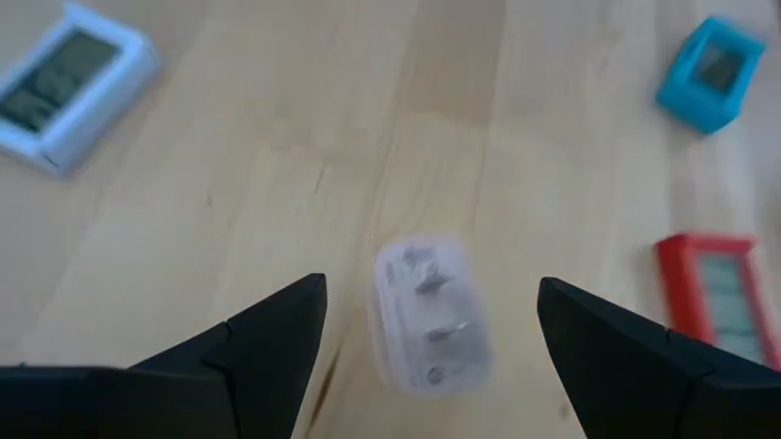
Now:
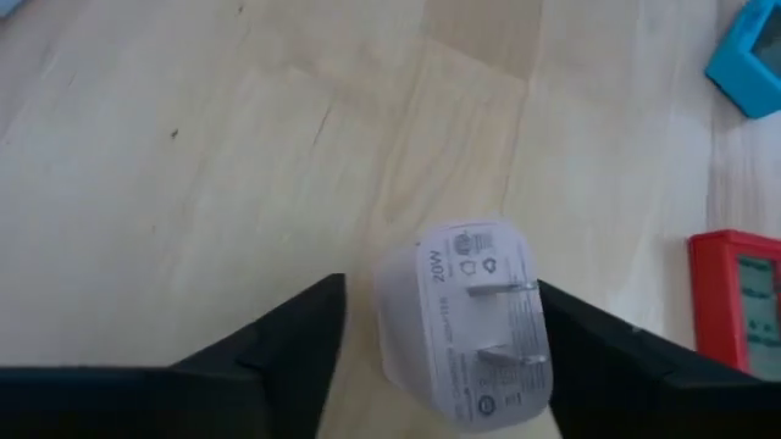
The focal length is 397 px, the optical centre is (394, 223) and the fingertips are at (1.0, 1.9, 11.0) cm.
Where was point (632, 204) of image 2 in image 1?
[594, 219]
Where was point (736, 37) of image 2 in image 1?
[677, 68]
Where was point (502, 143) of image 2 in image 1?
[469, 181]
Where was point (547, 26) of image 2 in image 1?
[501, 82]
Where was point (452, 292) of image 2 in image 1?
[403, 292]
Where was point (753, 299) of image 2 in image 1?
[721, 295]
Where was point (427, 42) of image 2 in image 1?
[399, 110]
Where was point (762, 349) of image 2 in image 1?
[735, 339]
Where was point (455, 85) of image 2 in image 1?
[425, 142]
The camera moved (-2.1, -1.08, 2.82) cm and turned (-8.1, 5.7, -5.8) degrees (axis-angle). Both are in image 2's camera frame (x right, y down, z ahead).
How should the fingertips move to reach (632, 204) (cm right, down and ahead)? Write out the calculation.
In image 1: (594, 219)
Lens distortion: small
With the camera's turn undone = (594, 219) rotated by (8.1, -5.7, 5.8) degrees = (550, 182)
Disparity in x = 550 - 632 = -82 px
Pixels from centre = 550 - 394 = 156 px
Depth = (focal length * move right - pixels from centre * move ahead) / disparity = (397 * (-2.1) - 156 * 2.82) / (-82) = (-833.7 - 439.92) / (-82) = -1273.62 / (-82) = 15.5 cm
Right of the camera = (x - centre x) * depth / focal length = (632 - 394) * 15.5 / 397 = 9.3 cm
Down from the camera = (y - centre y) * depth / focal length = (204 - 223) * 15.5 / 397 = -0.7 cm
Offset = (right, down, depth) - fingertips = (9.3, -0.7, 15.5) - (1.0, 1.9, 11.0) = (8.3, -2.6, 4.5) cm
If I closed now, would that point be between the fingertips? no
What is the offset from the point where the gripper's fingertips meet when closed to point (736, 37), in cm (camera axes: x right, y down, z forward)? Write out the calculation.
In image 1: (677, 68)
Lens distortion: small
With the camera's turn undone = (677, 68) rotated by (8.1, -5.7, 5.8) degrees = (652, 40)
Disparity in x = 652 - 736 = -84 px
Pixels from centre = 652 - 394 = 258 px
Depth = (focal length * move right - pixels from centre * move ahead) / disparity = (397 * (-2.1) - 258 * 2.82) / (-84) = (-833.7 - 727.56) / (-84) = -1561.26 / (-84) = 18.6 cm
Right of the camera ~ 16.3 cm
Down from the camera ~ -8.8 cm
Offset = (right, down, depth) - fingertips = (16.3, -8.8, 18.6) - (1.0, 1.9, 11.0) = (15.3, -10.7, 7.6) cm
If I closed now, would that point be between the fingertips? no
